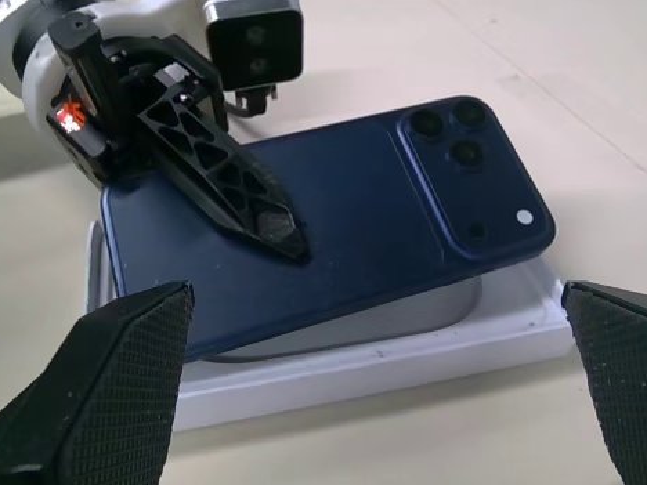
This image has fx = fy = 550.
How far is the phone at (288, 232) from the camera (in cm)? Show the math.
Actual size ≈ 16.6 cm
Edge pixels: (114, 284), (522, 164)
Apparent size = √((522 - 114)² + (284 - 164)²) = 425 px
Distance from the camera = focal length · actual size / apparent size = 550 · 16.6 / 425 = 21.5 cm
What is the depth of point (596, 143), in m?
0.342
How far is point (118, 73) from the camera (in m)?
0.196
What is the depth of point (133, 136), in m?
0.195
